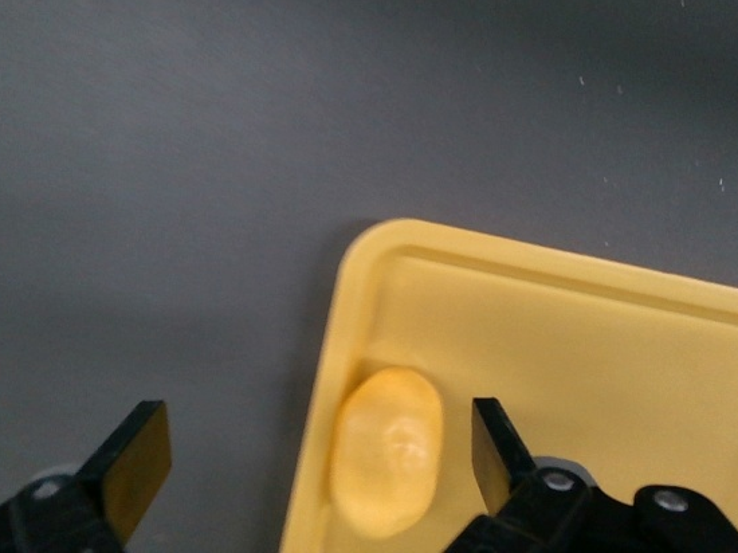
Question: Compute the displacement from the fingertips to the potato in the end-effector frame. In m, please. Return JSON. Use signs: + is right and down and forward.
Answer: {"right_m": 0.026, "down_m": 0.056, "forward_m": 0.101}

